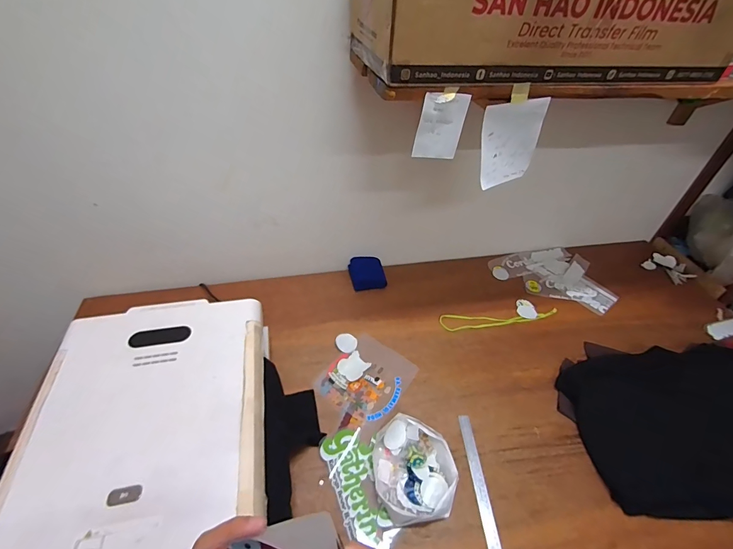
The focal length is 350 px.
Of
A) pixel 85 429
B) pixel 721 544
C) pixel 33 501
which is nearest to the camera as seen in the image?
pixel 33 501

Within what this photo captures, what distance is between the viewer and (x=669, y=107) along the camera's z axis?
41.13 inches

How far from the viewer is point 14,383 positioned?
1.483m

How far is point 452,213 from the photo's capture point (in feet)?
3.925

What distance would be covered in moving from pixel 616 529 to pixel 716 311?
0.873m

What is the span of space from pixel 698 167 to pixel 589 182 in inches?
14.84

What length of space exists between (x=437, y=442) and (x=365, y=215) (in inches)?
27.47

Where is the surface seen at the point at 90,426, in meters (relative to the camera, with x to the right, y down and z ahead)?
(-0.493, 0.271, 0.629)

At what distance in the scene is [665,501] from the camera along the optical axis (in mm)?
727

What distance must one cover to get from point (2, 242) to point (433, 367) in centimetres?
143.8

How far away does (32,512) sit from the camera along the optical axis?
53.9 centimetres

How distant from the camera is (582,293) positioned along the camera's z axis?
3.864 ft

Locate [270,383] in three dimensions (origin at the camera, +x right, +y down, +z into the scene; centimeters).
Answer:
(-22.9, 26.0, 84.2)

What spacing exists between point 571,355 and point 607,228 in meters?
0.643

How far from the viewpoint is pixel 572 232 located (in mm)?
1334

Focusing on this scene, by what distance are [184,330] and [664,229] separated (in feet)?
5.771

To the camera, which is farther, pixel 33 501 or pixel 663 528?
pixel 663 528

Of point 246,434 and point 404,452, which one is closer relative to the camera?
point 246,434

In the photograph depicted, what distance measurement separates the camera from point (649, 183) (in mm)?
1264

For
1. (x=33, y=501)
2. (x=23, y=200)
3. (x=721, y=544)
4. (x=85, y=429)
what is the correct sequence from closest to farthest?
(x=33, y=501) → (x=85, y=429) → (x=721, y=544) → (x=23, y=200)

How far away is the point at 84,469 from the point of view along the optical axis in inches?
23.03

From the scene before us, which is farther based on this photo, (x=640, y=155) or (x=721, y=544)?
(x=640, y=155)

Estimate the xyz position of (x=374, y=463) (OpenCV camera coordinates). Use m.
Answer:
(0.017, 0.405, 0.757)
